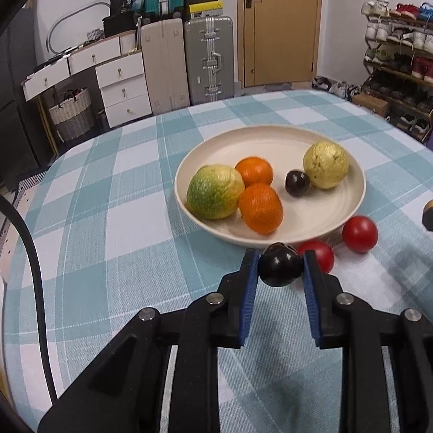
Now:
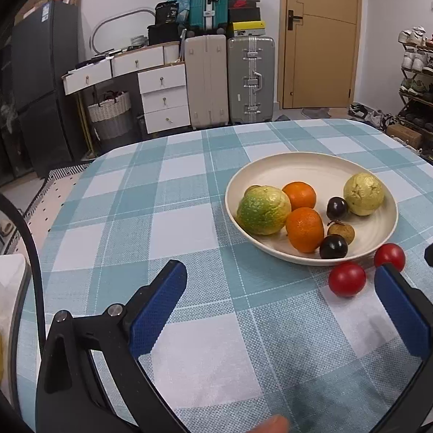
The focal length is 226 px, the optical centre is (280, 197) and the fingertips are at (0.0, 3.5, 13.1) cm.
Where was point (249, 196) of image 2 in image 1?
[196, 177]
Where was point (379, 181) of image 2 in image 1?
[343, 149]
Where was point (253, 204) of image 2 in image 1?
[200, 185]
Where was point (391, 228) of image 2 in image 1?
[359, 199]
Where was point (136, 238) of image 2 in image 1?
[93, 238]
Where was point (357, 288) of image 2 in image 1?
[325, 269]
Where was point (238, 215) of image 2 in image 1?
[188, 200]
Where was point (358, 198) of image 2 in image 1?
[319, 170]
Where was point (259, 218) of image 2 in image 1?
[208, 200]
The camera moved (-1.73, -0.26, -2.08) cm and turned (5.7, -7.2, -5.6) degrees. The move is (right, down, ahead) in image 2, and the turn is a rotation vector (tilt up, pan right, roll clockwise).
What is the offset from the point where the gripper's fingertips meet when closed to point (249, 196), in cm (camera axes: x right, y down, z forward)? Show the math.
Same point in image 1: (196, 177)
Lens distortion: too large to triangulate
Depth ≈ 21.1 cm
Right of the camera = (x - centre x) * depth / focal length = (249 - 280) * 21.1 / 226 = -2.9 cm
Down from the camera = (y - centre y) * depth / focal length = (196 - 197) * 21.1 / 226 = -0.1 cm
From the fingertips = (right, down, depth) - fingertips = (-2.9, -0.1, 21.1) - (0.0, 3.5, 13.1) = (-2.9, -3.6, 8.0) cm
Would closing now pinch that exact spot? no
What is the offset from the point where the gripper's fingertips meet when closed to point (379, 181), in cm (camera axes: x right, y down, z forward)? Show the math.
Same point in image 1: (343, 149)
Lens distortion: small
Without the rotation = (343, 149) rotated by (-5.7, 7.2, 5.6) degrees = (377, 178)
Parallax in y = 178 - 181 = -3 px, too small to triangulate
Depth ≈ 26.5 cm
Right of the camera ≈ 12.6 cm
Down from the camera ≈ -2.0 cm
From the fingertips = (right, down, depth) - fingertips = (12.6, -2.0, 26.5) - (0.0, 3.5, 13.1) = (12.6, -5.5, 13.4) cm
Would closing now pinch that exact spot? no
